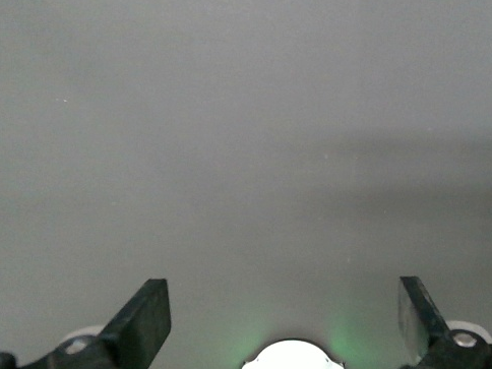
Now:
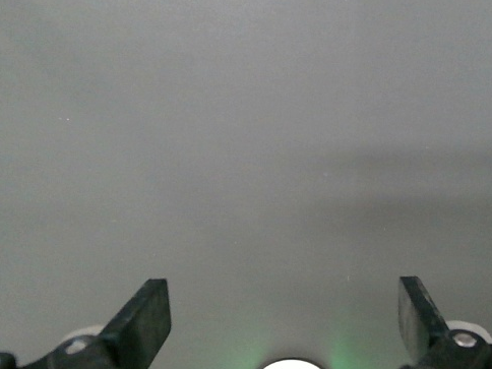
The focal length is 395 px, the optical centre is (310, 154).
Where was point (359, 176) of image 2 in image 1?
[360, 158]
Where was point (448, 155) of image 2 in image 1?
[450, 136]
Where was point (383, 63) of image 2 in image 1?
[385, 43]
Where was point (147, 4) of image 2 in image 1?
out of view
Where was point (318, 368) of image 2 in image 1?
[319, 348]
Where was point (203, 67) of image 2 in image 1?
[202, 47]
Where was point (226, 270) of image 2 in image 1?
[226, 253]
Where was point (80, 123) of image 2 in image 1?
[78, 105]
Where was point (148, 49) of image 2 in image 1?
[145, 28]
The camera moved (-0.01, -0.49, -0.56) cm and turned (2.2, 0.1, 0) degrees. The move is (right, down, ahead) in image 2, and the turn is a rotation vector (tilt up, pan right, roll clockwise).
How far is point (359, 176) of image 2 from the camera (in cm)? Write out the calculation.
In image 1: (360, 158)
Lens distortion: small
Corrected for the turn = (360, 158) rotated by (-2.2, -0.1, 0) degrees = (359, 173)
Parallax in y = 173 - 176 = -3 px, too small to triangulate
Estimated depth ≈ 60.1 cm
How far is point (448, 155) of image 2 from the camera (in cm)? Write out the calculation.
In image 1: (450, 136)
Lens distortion: small
Corrected for the turn = (450, 136) rotated by (-2.2, -0.1, 0) degrees = (449, 151)
Parallax in y = 151 - 155 = -4 px, too small to triangulate
Estimated depth ≈ 59.2 cm
